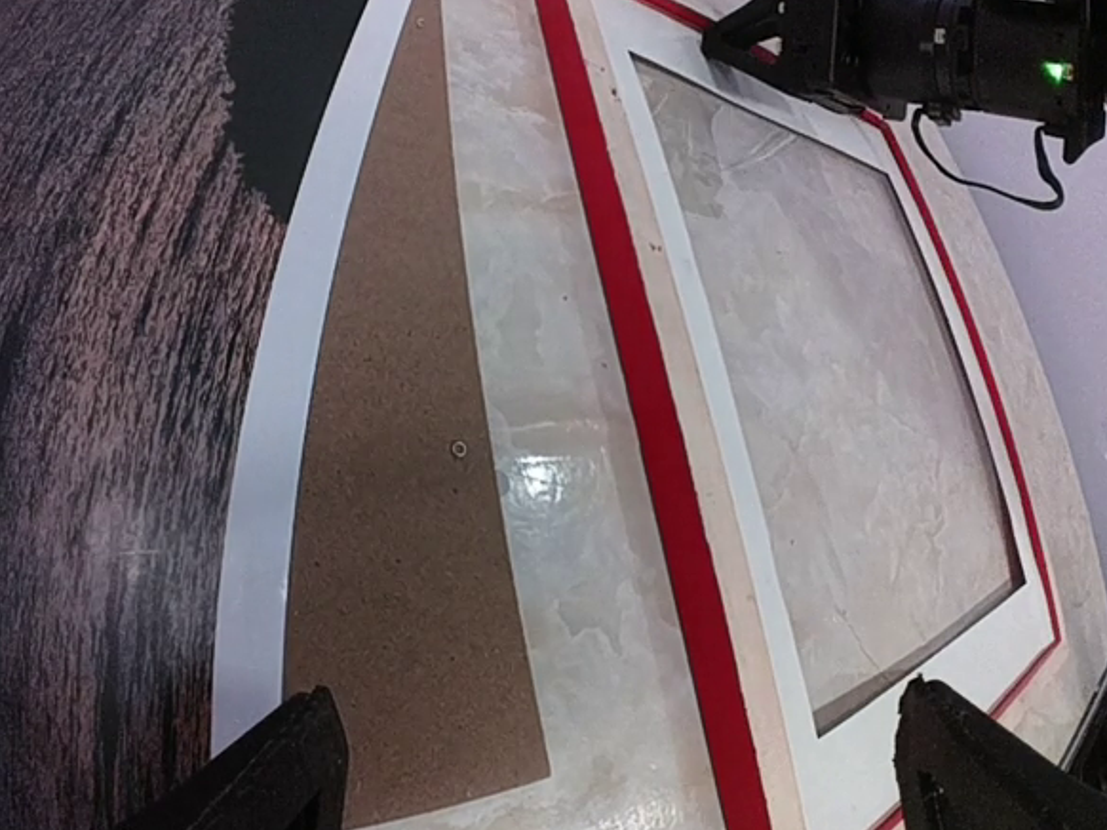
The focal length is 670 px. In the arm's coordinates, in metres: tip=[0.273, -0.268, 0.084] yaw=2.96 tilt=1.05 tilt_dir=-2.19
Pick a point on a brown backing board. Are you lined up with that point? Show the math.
Brown backing board: pixel (406, 619)
Where the gripper would land, going straight down: (438, 719)
Gap right in the picture ≈ -0.009 m
Gap up in the picture ≈ 0.024 m
Picture right, in the arm's axes = (cos(yaw), sin(yaw)) = (cos(2.96), sin(2.96)) = (-0.984, 0.181)
Picture up, in the arm's axes = (-sin(yaw), cos(yaw)) = (-0.181, -0.984)
Move = gap right * picture right + gap up * picture up = -0.009 * (-0.984, 0.181) + 0.024 * (-0.181, -0.984) = (0.005, -0.025) m
Target = tip + move = (0.273, -0.268) + (0.005, -0.025) = (0.278, -0.293) m
Distance to move = sqrt(0.005^2 + (-0.025)^2) = 0.025 m
Lined up (within 0.02 m)? 0.025 >= 0.02, so no
